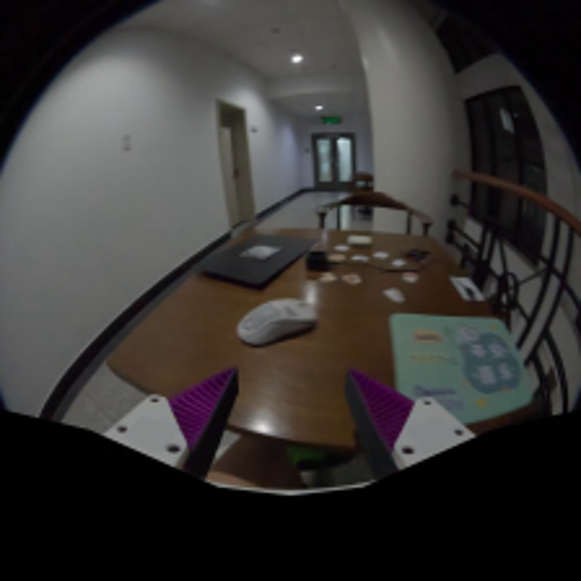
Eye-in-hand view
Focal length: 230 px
What's the camera's distance to the spot at pixel (x=278, y=325) (centimeters)?

Estimated at 33.4 centimeters.

How far back from the lens is the white computer mouse seen at (x=278, y=322) (centimeters)?

The depth is 33.4 centimeters.

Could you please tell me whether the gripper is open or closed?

The gripper is open.

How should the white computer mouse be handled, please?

Grip its sides gently, without squeezing hard.

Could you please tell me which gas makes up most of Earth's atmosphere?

Nitrogen

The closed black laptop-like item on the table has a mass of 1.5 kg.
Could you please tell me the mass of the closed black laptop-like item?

Its mass is 1.5 kg.

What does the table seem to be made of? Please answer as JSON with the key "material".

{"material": "wood"}

